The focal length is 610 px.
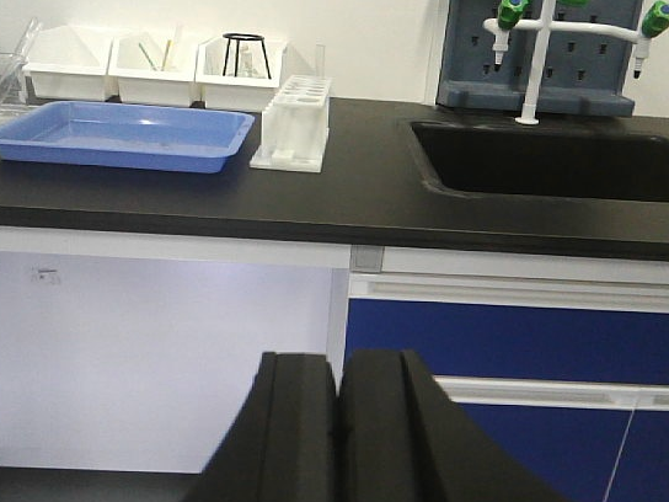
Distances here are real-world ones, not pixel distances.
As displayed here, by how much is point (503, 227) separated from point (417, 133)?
0.518m

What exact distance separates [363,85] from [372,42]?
9.4 cm

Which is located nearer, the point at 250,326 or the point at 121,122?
the point at 121,122

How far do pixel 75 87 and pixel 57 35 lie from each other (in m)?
0.164

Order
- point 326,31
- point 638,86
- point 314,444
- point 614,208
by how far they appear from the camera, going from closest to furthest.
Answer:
point 314,444 → point 614,208 → point 326,31 → point 638,86

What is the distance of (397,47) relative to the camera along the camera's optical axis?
1.327 meters

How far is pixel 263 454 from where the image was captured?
0.087 m

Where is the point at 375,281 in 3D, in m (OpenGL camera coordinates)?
(0.050, -0.037, -0.738)

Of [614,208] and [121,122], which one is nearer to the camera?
[614,208]

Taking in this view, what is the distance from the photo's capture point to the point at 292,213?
27.69 inches

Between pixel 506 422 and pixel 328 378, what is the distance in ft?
2.560

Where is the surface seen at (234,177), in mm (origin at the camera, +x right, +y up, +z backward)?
(-134, 98, -805)

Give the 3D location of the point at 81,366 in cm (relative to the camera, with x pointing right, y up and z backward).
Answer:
(-49.3, -22.4, -119.9)

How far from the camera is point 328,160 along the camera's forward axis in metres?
0.904

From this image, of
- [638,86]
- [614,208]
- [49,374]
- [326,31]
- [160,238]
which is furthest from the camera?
[638,86]

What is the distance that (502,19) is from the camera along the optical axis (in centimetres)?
98.6

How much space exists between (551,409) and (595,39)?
86.2cm

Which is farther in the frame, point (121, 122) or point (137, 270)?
point (137, 270)

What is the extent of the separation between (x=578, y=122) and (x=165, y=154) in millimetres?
880

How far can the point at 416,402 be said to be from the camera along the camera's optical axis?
99 millimetres

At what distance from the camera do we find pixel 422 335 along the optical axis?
769 millimetres

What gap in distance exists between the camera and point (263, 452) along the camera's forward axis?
0.288 ft

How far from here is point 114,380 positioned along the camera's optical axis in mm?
1214
